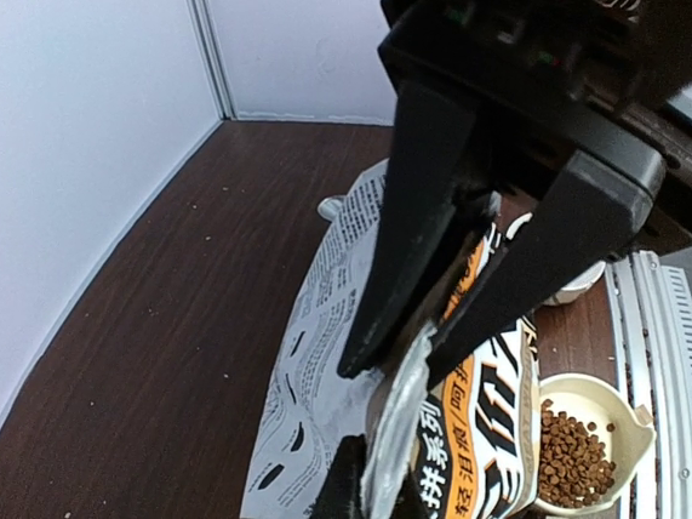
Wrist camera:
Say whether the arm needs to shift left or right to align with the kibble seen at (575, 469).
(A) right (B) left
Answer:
A
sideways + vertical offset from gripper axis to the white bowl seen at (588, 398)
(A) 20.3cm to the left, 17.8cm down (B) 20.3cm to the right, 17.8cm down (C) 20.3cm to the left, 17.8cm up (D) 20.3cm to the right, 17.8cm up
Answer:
B
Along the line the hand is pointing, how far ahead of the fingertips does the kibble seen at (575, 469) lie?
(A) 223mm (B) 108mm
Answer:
B
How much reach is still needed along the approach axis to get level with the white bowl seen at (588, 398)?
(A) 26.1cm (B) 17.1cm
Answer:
B
